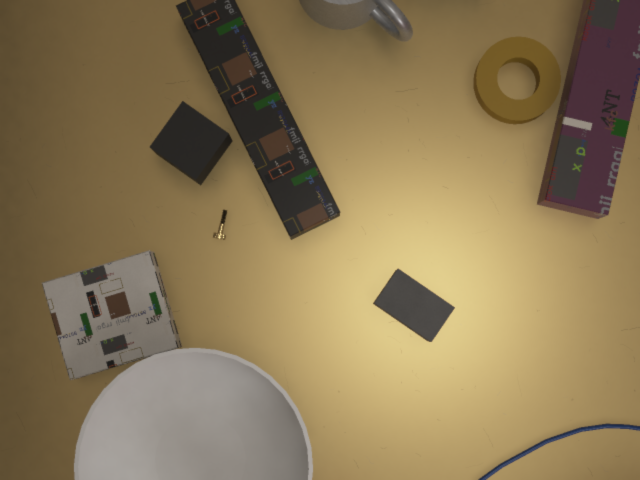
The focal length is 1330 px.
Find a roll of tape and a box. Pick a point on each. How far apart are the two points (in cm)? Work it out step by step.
Roll of tape: pixel (525, 56), depth ~ 99.9 cm
Box: pixel (259, 114), depth ~ 97.6 cm
Difference across the image ~ 20.3 cm
Depth difference = 99.9 - 97.6 = 2.3 cm
Straight-line distance = sqrt(difference across the image**2 + depth difference**2) = sqrt(20.3**2 + 2.3**2) = 20.4 cm
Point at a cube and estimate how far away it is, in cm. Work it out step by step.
Pixel: (191, 143)
Edges: (165, 124), (217, 161)
Apparent size = sqrt((217 - 165)**2 + (161 - 124)**2) = 64 px
Real size ~ 4.8 cm
Distance from the camera = focal length * real size / apparent size = 1330 * 4.8 / 64 = 99.8 cm
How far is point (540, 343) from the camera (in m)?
1.005
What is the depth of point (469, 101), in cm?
101.6
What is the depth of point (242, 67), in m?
0.978
